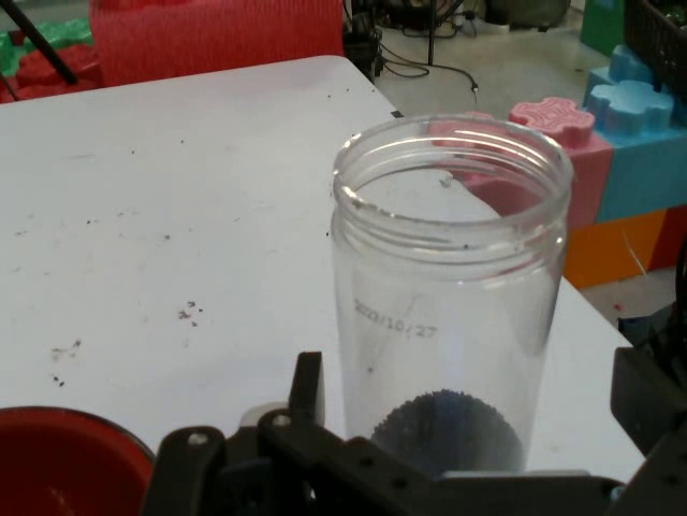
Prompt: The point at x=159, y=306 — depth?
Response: 0.414 m

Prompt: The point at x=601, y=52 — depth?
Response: 2.199 m

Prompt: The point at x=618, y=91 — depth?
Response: 1.135 m

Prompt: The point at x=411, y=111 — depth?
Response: 1.939 m

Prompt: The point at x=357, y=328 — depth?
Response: 0.185 m

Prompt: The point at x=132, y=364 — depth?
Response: 0.373 m

